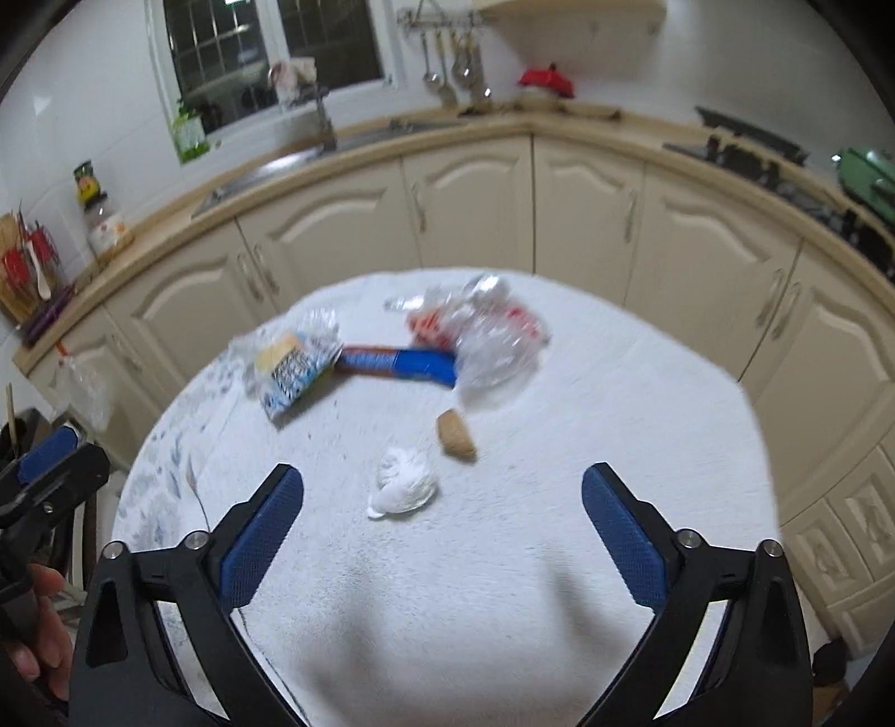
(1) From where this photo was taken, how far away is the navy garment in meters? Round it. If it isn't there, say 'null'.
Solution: null
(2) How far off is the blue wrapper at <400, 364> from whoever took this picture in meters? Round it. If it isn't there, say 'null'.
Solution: 0.27 meters
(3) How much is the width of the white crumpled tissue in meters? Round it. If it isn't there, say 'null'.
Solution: 0.03 meters
